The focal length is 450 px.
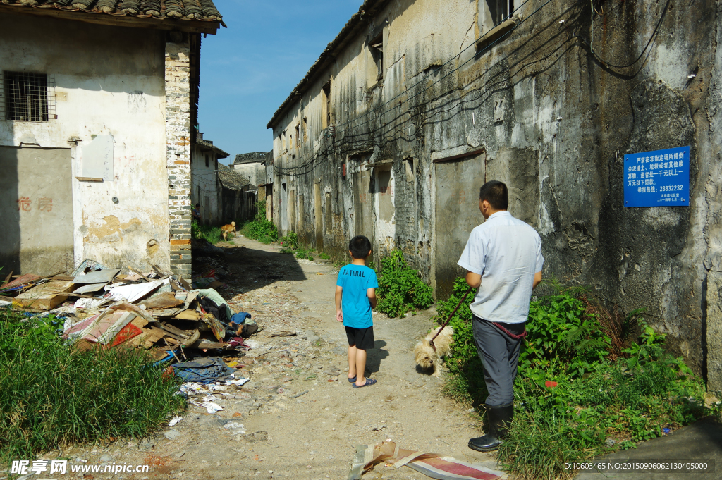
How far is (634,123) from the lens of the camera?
13.1 ft

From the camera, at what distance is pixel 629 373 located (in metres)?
3.59

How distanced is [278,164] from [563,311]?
20.0m

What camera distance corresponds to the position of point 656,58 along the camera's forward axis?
3.80m

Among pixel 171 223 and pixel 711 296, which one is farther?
pixel 171 223

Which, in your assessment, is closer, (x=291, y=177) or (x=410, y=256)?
(x=410, y=256)

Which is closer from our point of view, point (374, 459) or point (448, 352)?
point (374, 459)

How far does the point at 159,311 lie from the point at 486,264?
3.68 meters

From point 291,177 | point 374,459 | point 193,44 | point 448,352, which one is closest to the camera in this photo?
point 374,459

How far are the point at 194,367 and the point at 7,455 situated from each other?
1744 millimetres

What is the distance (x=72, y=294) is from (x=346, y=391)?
365 centimetres

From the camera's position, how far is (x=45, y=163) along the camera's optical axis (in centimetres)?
668

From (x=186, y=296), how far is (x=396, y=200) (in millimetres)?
4616

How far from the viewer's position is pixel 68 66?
679cm

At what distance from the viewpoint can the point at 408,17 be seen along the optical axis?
8.13 metres

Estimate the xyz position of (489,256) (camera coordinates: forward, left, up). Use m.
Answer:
(3.18, -0.91, -0.11)

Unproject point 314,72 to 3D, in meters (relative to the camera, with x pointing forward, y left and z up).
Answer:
(14.38, 1.49, 5.31)

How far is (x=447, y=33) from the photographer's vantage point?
22.8 feet

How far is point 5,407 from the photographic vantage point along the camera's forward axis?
125 inches

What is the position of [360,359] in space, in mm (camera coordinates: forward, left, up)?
(4512, 4, -1188)

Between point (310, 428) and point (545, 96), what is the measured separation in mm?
4186

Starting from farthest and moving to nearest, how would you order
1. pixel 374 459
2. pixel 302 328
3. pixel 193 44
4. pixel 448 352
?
pixel 193 44 > pixel 302 328 > pixel 448 352 > pixel 374 459

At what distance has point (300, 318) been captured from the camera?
23.8 feet
